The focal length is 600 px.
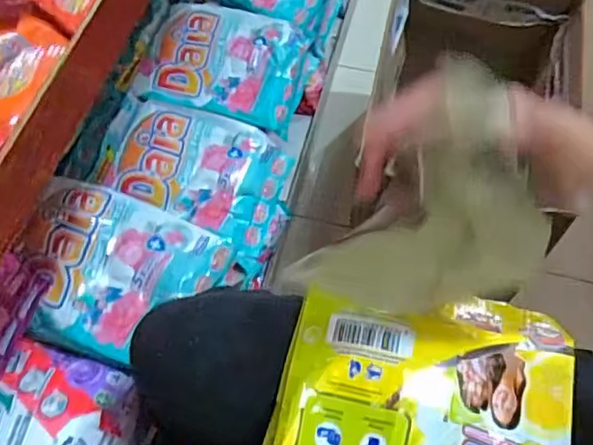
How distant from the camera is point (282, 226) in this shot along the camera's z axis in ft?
3.159

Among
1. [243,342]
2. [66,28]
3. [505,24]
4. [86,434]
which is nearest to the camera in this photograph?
[66,28]

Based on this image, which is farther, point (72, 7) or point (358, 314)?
point (358, 314)

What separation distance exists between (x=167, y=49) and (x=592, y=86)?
4.086 feet

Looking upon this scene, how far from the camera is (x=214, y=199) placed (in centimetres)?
64.7

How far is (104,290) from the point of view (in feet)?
1.788

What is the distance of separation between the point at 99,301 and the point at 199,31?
1.205 feet

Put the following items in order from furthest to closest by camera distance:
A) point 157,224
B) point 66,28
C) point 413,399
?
1. point 157,224
2. point 413,399
3. point 66,28

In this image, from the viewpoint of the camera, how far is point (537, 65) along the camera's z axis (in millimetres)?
1123

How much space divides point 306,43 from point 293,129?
16.32 inches

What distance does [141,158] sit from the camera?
668 millimetres

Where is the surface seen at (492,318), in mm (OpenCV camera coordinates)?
(129, 63, 397)

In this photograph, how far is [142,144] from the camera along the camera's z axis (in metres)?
0.678

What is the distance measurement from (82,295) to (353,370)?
29.3 cm

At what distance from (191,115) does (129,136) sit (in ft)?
0.246

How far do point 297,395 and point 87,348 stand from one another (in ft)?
0.829

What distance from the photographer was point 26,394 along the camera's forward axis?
49.9cm

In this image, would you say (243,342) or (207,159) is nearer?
(243,342)

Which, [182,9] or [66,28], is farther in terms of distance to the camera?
[182,9]

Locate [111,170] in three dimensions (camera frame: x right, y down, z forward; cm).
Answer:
(-20.4, -5.7, 66.3)

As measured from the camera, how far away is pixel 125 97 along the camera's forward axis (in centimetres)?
71.5

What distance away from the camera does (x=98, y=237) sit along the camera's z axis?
1.839ft

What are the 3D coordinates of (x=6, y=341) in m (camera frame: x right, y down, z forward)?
(-0.249, 0.102, 0.520)
